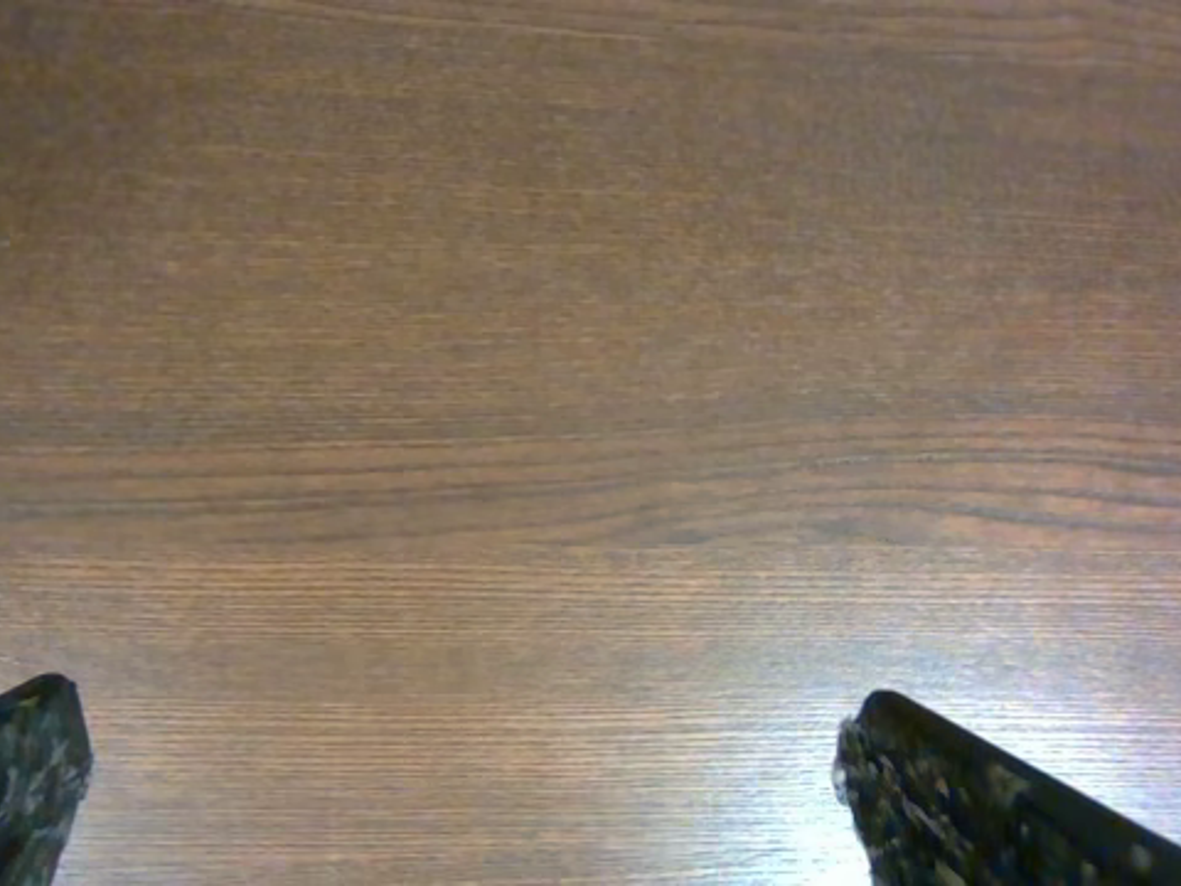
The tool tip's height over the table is 0.168 m.
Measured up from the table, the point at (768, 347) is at 0.000 m.
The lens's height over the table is 0.264 m.
